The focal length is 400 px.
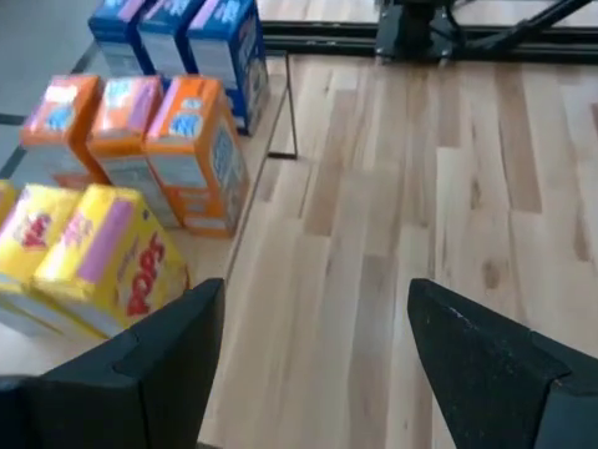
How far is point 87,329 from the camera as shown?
10.83 inches

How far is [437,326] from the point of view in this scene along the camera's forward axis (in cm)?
9.1

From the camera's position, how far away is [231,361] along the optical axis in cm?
45.9

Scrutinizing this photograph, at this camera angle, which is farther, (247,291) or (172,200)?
(247,291)

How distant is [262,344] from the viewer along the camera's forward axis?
1.529ft

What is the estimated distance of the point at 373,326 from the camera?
1.539 ft

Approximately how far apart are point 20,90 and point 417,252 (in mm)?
2498

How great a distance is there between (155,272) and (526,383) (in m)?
0.256

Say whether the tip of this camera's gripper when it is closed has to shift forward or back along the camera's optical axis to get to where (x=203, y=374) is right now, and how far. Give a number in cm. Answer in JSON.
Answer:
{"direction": "back", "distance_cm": 2.3}

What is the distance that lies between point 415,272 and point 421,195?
0.388ft

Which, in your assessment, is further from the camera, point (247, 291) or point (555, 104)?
point (555, 104)

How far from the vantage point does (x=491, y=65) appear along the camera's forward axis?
688mm

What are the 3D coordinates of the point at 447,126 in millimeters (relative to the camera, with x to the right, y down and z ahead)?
(226, -149, 624)

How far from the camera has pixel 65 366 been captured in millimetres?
61

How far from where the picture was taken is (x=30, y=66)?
2288 millimetres

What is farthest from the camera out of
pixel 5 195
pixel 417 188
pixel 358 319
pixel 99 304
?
pixel 417 188

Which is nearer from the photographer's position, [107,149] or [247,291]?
[107,149]

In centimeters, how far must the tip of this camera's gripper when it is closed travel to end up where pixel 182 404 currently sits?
4.7

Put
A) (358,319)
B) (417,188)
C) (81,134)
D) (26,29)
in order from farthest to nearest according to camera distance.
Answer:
1. (26,29)
2. (417,188)
3. (358,319)
4. (81,134)

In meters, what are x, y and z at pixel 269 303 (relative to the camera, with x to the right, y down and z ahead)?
(-0.036, 0.097, 0.492)

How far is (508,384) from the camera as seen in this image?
67 mm

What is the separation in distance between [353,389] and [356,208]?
235mm

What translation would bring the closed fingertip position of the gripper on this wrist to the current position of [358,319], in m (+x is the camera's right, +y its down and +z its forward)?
(0.062, 0.091, 0.364)

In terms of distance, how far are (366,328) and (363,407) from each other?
85mm

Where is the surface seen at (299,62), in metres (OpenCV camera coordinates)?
(0.000, -0.292, 0.732)

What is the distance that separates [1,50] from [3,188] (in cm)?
287.3

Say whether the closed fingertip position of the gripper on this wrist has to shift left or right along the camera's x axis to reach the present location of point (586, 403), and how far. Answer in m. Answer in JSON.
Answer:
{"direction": "right", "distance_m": 0.030}
